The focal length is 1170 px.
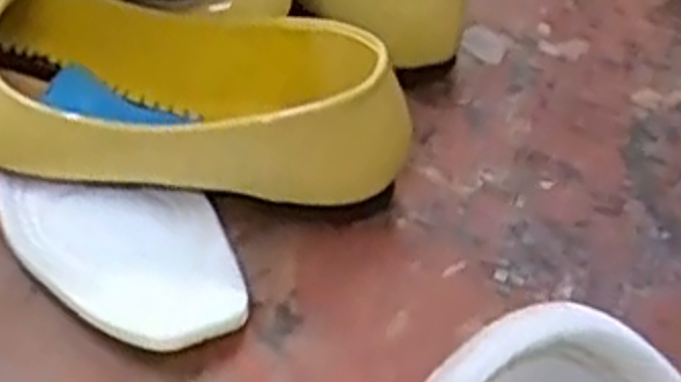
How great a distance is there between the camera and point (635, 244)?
50.3cm

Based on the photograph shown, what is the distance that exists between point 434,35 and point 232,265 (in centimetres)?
15.9

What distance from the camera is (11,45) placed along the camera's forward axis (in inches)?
22.27

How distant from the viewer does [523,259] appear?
1.621 feet

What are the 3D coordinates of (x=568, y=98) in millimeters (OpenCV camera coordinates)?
(112, -45, 567)

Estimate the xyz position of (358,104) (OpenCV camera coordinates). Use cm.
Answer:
(0.8, -3.5, 47.8)

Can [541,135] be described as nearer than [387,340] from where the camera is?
No

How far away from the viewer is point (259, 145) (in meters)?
0.488

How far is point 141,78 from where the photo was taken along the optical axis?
1.812ft

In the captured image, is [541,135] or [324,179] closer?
[324,179]

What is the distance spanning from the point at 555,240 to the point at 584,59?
127 mm

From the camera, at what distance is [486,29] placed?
0.605 m

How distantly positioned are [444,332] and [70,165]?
17.4 cm

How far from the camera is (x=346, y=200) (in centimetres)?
50.4

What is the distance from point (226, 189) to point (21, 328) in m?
0.098

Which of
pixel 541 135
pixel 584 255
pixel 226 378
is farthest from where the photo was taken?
pixel 541 135

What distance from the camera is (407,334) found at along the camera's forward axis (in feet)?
1.553

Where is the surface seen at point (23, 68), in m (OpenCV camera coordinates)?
(-0.146, -0.057, 0.552)

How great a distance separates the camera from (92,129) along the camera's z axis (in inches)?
19.66

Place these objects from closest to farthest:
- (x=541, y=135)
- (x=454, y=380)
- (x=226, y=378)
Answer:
(x=454, y=380) → (x=226, y=378) → (x=541, y=135)

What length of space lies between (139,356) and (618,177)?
22.5 centimetres

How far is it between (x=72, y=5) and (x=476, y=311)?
23.4cm

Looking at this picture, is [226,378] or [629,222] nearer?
[226,378]
